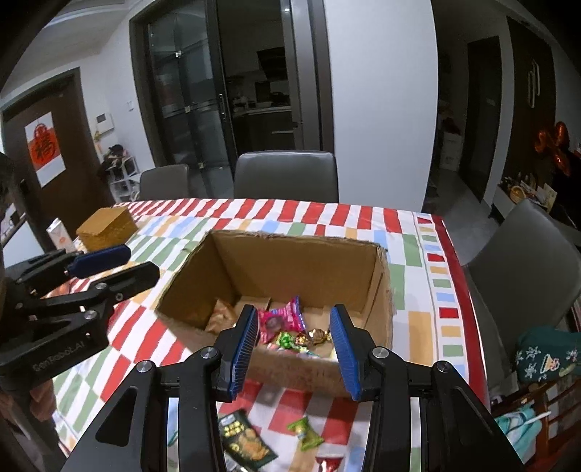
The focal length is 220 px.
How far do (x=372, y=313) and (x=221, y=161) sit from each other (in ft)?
5.67

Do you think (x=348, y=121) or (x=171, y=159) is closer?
(x=348, y=121)

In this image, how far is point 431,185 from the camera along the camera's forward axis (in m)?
1.72

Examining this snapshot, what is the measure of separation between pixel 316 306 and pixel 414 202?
1254 mm

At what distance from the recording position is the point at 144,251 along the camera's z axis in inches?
21.23

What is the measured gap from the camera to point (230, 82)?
2814mm

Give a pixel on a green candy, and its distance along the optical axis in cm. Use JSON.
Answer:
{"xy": [287, 341], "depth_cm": 30.5}

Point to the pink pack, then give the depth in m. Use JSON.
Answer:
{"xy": [281, 319], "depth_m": 0.320}

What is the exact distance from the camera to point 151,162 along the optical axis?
1.65 m

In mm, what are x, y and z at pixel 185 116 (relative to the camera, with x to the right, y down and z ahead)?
(-867, -1068, 1401)

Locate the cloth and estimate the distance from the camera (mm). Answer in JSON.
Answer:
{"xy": [417, 254], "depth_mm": 437}

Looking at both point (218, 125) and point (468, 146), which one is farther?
point (468, 146)

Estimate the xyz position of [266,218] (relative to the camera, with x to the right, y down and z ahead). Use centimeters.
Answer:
(-7.2, -8.6, 59.4)

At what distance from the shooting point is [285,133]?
3.06 meters

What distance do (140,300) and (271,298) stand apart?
30.5 centimetres

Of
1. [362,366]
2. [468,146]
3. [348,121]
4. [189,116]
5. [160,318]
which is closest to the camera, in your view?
[362,366]

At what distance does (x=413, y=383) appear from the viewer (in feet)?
0.21

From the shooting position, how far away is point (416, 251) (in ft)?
1.46

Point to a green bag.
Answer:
(247,441)

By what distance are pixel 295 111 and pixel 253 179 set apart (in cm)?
93.7

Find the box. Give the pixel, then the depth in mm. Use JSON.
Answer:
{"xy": [290, 261], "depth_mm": 298}

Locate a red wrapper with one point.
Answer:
(328, 463)

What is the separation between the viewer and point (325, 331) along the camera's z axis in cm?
32.1
